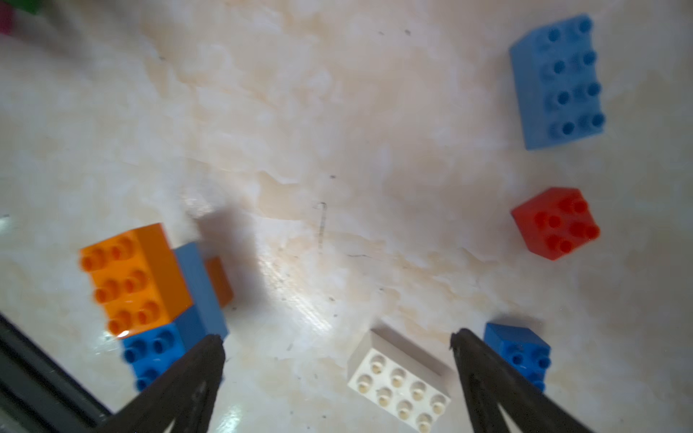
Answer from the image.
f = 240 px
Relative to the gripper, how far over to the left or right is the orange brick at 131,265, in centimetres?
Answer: Approximately 10.5 cm left.
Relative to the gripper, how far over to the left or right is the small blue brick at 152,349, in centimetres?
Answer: Approximately 9.5 cm left.
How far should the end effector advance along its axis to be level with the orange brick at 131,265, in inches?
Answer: It's 1.3 in.
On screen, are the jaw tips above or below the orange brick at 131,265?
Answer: In the photo, the jaw tips are below the orange brick at 131,265.
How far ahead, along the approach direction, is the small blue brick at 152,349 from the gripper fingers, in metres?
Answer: Roughly 0.017 m ahead of the tips.
